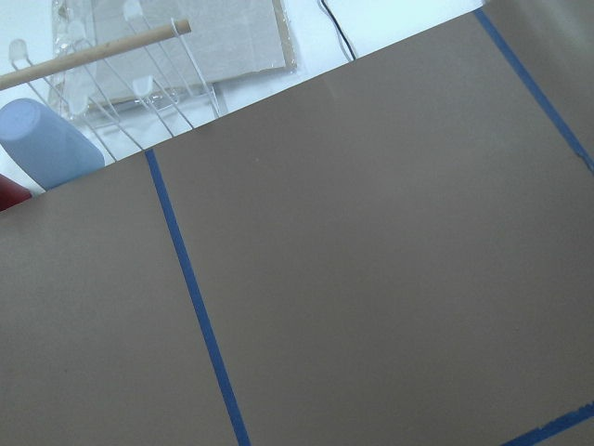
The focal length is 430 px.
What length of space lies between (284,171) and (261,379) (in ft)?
0.681

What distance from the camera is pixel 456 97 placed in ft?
1.513

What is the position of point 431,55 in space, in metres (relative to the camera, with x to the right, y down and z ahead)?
(0.149, -0.189, 0.480)

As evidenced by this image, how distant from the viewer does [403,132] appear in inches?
17.91

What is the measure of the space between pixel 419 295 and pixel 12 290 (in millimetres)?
411

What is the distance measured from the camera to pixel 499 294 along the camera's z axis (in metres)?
0.394

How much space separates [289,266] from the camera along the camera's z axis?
0.423 m

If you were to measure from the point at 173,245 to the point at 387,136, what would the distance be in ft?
0.822

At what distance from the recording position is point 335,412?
37.8 cm

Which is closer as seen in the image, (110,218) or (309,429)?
(309,429)

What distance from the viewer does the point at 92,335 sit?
42.2 centimetres

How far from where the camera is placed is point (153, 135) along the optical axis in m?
0.606

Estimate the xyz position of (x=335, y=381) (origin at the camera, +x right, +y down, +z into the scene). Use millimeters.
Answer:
(34, 139, 386)

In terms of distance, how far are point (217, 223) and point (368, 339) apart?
0.619 ft

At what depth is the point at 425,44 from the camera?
0.485 metres

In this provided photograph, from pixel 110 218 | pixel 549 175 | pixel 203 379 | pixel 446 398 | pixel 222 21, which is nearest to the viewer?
pixel 446 398

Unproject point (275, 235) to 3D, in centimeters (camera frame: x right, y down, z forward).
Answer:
(-2.2, 1.0, 43.5)

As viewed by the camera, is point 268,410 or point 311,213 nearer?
point 268,410

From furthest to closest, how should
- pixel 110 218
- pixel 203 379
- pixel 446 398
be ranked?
pixel 110 218
pixel 203 379
pixel 446 398

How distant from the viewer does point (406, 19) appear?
2.047 ft

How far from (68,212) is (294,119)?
0.265m

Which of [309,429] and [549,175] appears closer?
[309,429]

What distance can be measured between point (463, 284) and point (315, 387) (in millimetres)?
166
